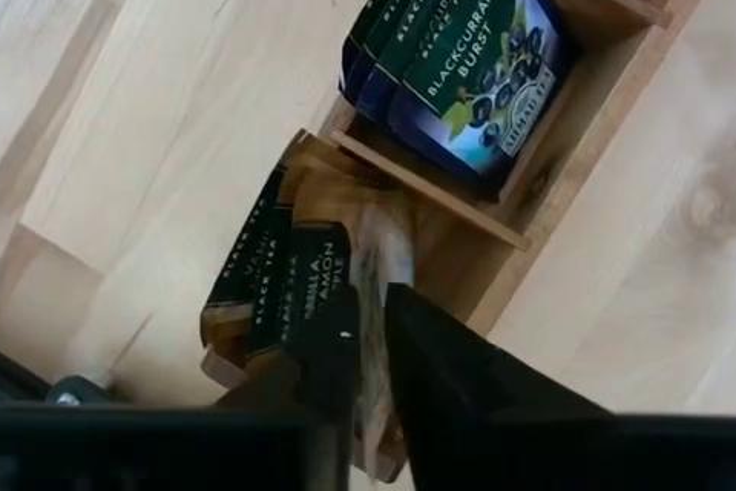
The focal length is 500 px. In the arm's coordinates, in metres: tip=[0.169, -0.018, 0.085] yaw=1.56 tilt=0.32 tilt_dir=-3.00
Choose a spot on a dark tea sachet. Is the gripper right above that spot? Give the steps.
Dark tea sachet: at (304, 280)
Where the gripper would land: (346, 258)
Offset right in the image ≈ -0.013 m
Offset up in the image ≈ 0.002 m
Image right, in the arm's axes = (cos(yaw), sin(yaw)) = (cos(1.56), sin(1.56)) = (0.011, 1.000)
Image up, in the arm's axes = (-sin(yaw), cos(yaw)) = (-1.000, 0.011)
Move = offset right * image right + offset up * image up = -0.013 * (0.011, 1.000) + 0.002 * (-1.000, 0.011) = (-0.002, -0.013) m
New position = tip + move = (0.169, -0.018) + (-0.002, -0.013) = (0.167, -0.031) m
Distance to move = sqrt((-0.002)^2 + (-0.013)^2) = 0.013 m
Lined up (within 0.02 m)? 0.013 < 0.02, so yes
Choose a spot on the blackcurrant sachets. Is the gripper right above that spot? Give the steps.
Blackcurrant sachets: at (474, 63)
Where the gripper would land: (346, 258)
Offset right in the image ≈ 0.037 m
Offset up in the image ≈ 0.065 m
Image right, in the arm's axes = (cos(yaw), sin(yaw)) = (cos(1.56), sin(1.56)) = (0.011, 1.000)
Image up, in the arm's axes = (-sin(yaw), cos(yaw)) = (-1.000, 0.011)
Move = offset right * image right + offset up * image up = 0.037 * (0.011, 1.000) + 0.065 * (-1.000, 0.011) = (-0.065, 0.038) m
New position = tip + move = (0.169, -0.018) + (-0.065, 0.038) = (0.104, 0.020) m
Distance to move = sqrt((-0.065)^2 + 0.038^2) = 0.075 m
Lined up (within 0.02 m)? 0.075 >= 0.02, so no
